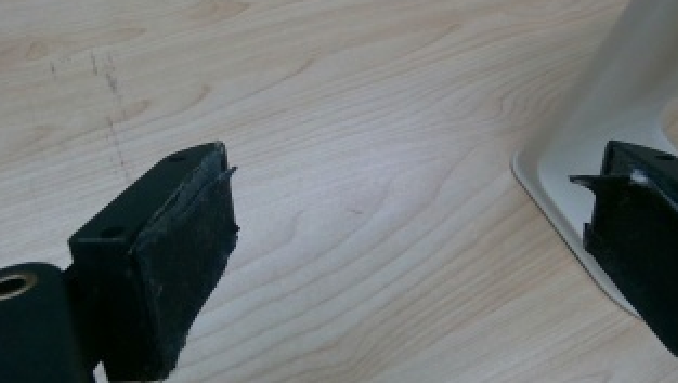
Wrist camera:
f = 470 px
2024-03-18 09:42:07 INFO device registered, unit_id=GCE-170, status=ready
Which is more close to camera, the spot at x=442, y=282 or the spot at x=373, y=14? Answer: The spot at x=442, y=282
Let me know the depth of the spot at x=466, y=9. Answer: 336 mm
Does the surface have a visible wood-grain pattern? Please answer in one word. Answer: Yes
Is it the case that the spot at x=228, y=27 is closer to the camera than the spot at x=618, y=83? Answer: No
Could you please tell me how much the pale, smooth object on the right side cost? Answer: I'm sorry, but the price of that object can't be told from the photo.
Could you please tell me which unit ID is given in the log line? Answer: GCE-170
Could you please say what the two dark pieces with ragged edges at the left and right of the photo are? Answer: They appear to be the fingers of a gripper.
